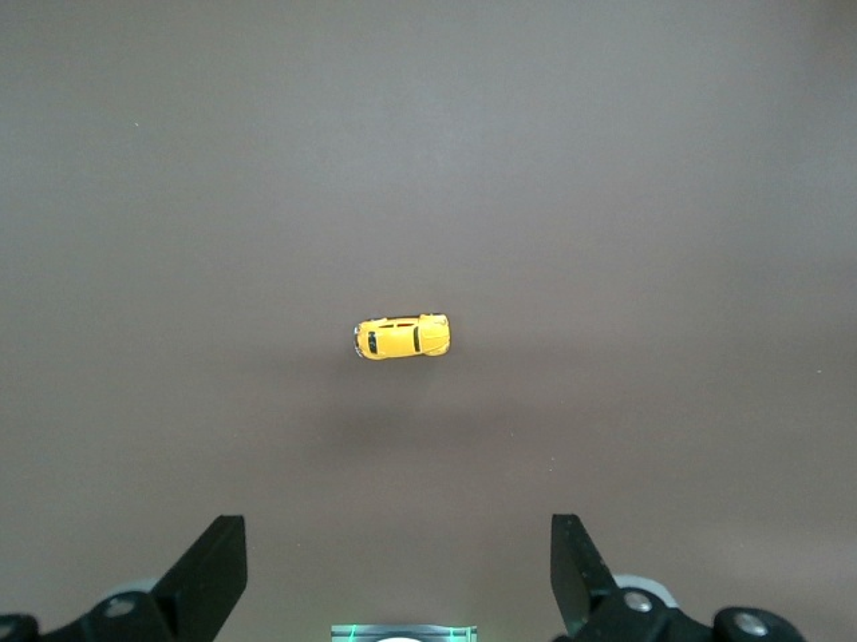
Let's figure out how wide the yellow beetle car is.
Best guess: 4.4 cm.
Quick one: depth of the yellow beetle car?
I'd say 58.1 cm.
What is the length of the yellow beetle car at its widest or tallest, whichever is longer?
That's around 10.8 cm.
